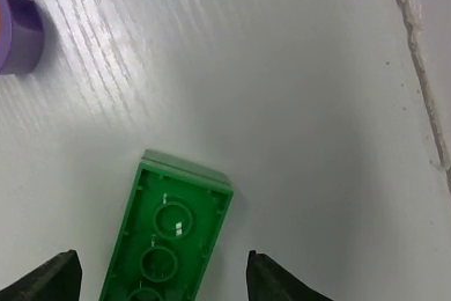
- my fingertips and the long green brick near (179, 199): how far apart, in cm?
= 2.2
